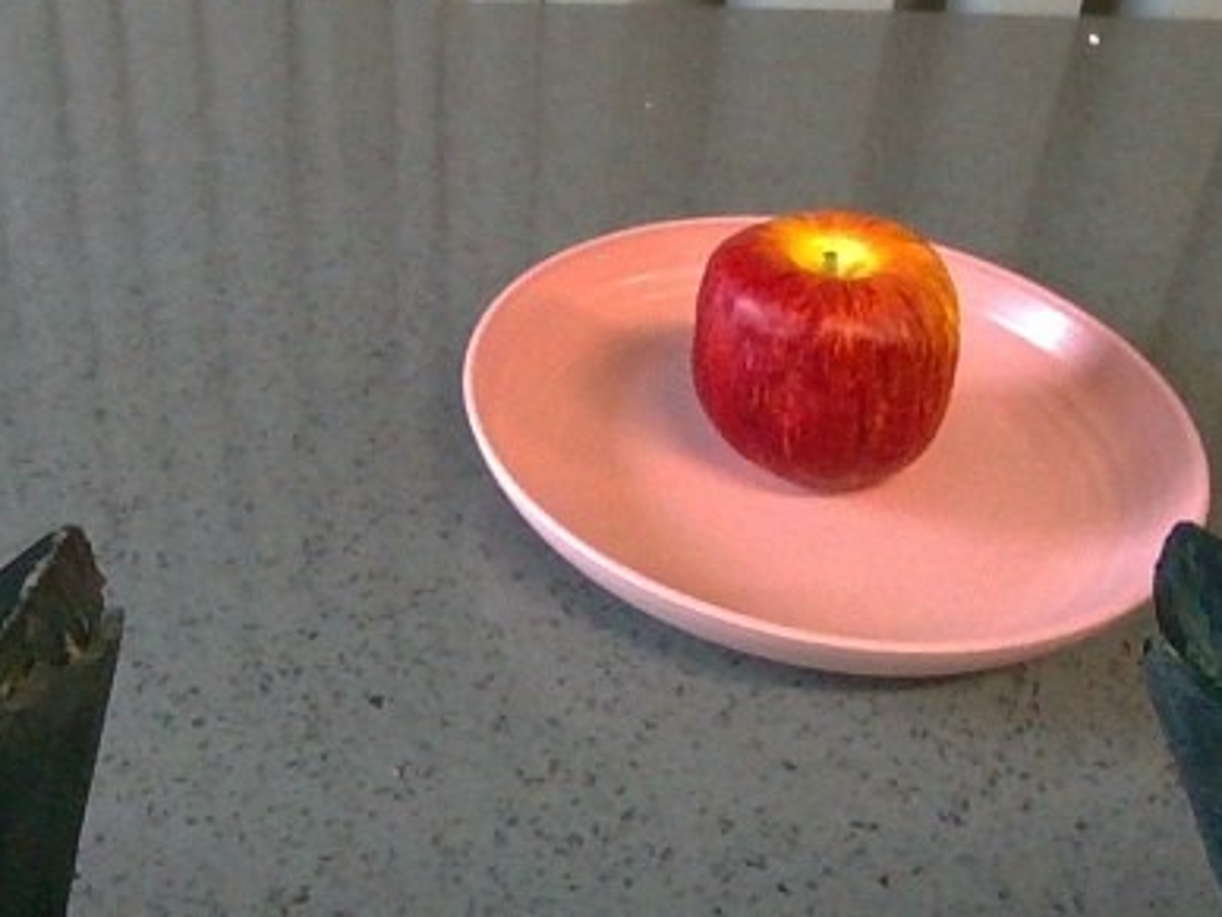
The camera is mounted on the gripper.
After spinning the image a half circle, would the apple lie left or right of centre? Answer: left
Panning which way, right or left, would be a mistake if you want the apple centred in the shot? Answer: left
